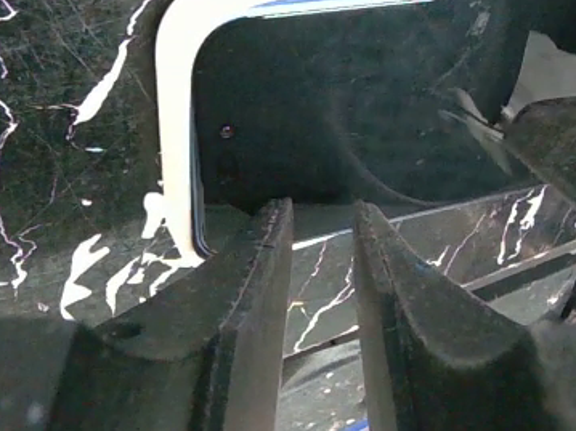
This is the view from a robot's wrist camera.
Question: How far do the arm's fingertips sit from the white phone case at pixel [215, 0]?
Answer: Roughly 5.9 cm

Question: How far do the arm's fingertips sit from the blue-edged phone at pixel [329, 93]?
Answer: Roughly 3.3 cm

